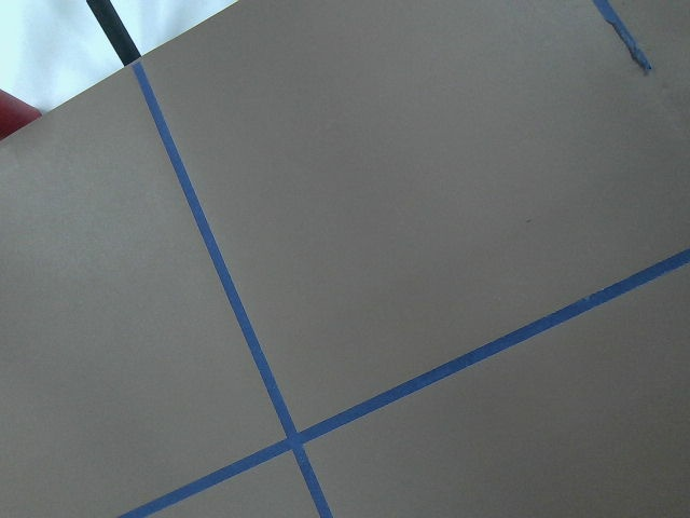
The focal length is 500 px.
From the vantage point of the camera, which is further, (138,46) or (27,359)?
(138,46)

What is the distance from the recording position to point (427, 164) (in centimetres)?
43.9

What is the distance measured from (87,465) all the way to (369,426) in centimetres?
26.5

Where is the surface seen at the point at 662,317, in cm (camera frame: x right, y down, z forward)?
(24.7, 4.3, 39.0)

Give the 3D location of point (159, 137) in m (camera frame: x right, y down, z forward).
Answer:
(-0.183, -0.122, 0.492)

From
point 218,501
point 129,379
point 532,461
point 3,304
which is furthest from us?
point 3,304

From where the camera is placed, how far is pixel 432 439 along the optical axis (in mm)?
409

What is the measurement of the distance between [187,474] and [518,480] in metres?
0.280

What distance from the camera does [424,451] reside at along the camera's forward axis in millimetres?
409

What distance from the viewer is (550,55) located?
43.2 cm

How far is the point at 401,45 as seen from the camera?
45.8 cm

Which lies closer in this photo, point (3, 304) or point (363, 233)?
point (363, 233)

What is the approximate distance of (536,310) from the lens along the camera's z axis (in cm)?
40.7

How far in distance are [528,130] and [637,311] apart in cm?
17.1

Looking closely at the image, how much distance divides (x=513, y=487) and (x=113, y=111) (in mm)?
504

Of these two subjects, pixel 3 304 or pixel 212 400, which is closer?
pixel 212 400

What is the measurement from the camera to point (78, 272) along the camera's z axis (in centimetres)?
48.8

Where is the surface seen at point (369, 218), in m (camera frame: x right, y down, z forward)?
(0.021, -0.038, 0.443)

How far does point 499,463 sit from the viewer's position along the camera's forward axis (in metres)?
0.398

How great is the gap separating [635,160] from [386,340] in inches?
9.91

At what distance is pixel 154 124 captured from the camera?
0.494 m

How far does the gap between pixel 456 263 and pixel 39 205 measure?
0.416 meters

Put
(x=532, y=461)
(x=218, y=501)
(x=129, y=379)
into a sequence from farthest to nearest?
(x=129, y=379), (x=218, y=501), (x=532, y=461)
